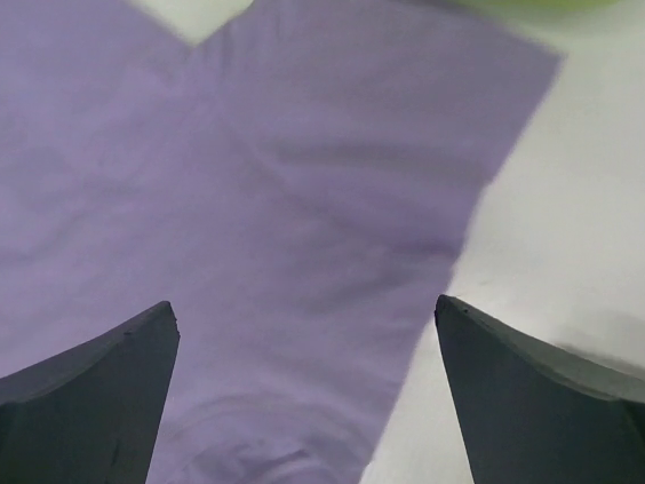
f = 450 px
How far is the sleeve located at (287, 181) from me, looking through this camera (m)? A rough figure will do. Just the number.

0.30

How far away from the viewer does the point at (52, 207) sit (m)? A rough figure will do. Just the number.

0.31

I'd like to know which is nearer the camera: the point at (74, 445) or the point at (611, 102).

point at (74, 445)

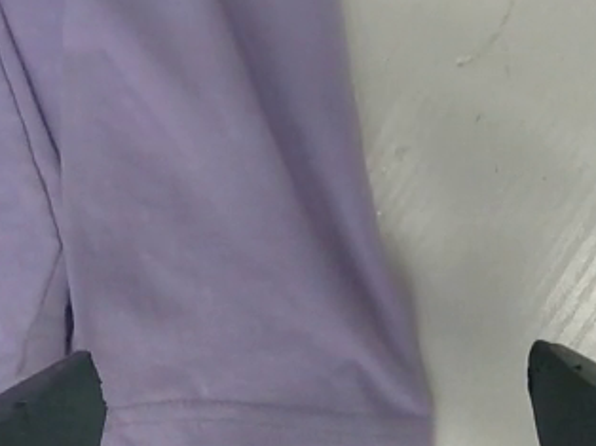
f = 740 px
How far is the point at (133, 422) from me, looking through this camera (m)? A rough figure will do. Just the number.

0.25

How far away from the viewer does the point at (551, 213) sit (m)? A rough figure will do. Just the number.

0.22

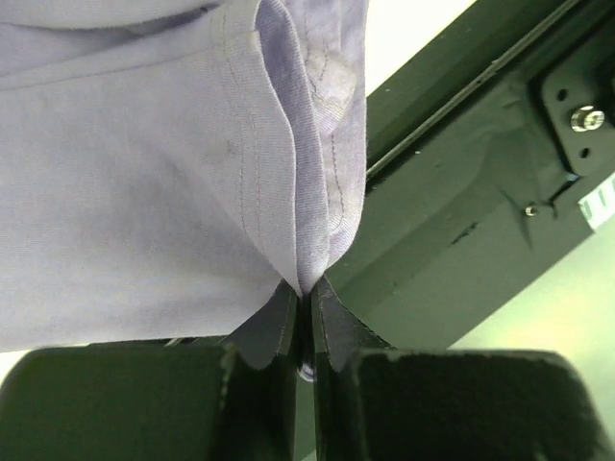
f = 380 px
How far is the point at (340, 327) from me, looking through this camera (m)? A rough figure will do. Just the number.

0.09

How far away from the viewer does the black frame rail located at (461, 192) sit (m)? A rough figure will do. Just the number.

0.21

